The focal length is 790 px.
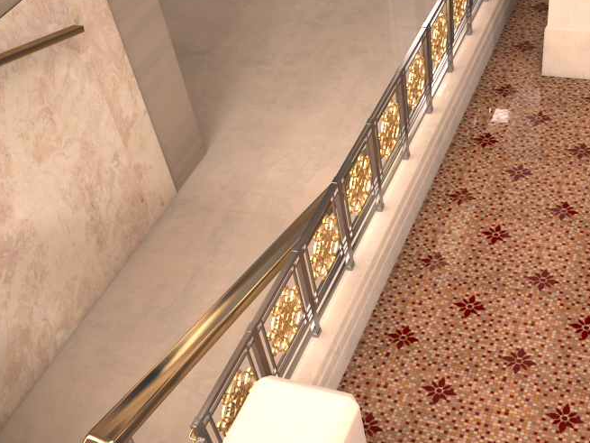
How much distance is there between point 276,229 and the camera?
9208 mm

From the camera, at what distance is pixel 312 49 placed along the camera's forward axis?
12120mm

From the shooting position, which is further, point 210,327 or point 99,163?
point 99,163

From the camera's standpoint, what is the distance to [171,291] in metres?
8.73

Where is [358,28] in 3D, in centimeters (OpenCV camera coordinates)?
(96, -284, 1235)

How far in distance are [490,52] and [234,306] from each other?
10.1ft

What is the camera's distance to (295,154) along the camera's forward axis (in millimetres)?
10240

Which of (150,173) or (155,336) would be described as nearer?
(155,336)

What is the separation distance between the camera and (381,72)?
1133cm

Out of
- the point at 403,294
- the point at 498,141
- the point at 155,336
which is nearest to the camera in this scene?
the point at 403,294

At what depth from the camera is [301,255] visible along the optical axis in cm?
326

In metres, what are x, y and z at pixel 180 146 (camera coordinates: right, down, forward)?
(-1.38, -0.88, 10.00)

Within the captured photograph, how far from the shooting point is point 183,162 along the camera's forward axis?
10.1 metres

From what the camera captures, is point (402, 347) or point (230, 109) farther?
point (230, 109)

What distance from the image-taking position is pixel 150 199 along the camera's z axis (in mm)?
9532

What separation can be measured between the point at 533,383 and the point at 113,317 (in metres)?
5.96

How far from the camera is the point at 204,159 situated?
34.4 feet

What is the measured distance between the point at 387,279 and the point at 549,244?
2.85 ft

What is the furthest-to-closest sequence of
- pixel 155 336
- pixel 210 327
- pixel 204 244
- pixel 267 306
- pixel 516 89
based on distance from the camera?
pixel 204 244 → pixel 155 336 → pixel 516 89 → pixel 210 327 → pixel 267 306

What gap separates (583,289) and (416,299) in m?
0.82

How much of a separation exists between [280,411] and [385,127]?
1855mm

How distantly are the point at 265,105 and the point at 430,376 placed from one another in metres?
8.00

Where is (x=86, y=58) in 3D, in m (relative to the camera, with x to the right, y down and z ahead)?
(-2.03, -1.57, 8.28)
